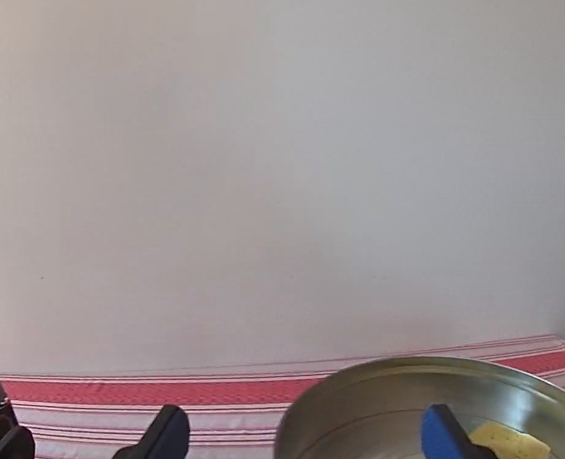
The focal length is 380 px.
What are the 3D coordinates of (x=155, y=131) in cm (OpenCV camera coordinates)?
(-14.8, -12.0, 41.4)

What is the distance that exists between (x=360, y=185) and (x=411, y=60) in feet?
0.63

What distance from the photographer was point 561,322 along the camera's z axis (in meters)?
0.53

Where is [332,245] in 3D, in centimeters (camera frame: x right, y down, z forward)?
(6.2, 2.0, 45.9)

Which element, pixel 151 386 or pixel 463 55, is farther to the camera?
pixel 463 55

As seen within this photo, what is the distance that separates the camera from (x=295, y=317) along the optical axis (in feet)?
1.52

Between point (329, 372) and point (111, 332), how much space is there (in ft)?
0.94

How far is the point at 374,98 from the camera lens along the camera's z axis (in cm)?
44.4

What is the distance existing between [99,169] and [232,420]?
0.32 m

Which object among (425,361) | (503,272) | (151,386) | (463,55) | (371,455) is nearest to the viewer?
(371,455)

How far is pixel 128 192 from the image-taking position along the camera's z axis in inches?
16.43

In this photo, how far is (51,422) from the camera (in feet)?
1.02

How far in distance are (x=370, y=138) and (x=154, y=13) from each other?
315 mm

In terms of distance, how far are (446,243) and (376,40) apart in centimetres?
29.1

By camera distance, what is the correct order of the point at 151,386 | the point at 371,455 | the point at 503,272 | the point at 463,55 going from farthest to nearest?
the point at 503,272 > the point at 463,55 > the point at 151,386 > the point at 371,455

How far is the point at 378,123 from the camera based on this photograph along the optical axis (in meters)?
0.45

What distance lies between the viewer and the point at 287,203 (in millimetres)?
445

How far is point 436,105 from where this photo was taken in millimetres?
456

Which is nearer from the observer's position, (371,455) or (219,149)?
(371,455)

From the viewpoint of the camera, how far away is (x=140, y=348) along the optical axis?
0.44 meters

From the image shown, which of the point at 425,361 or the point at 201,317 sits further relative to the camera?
the point at 201,317

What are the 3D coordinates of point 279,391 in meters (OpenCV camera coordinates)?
(-0.005, 0.182, 0.393)

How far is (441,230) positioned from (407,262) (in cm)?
6.7
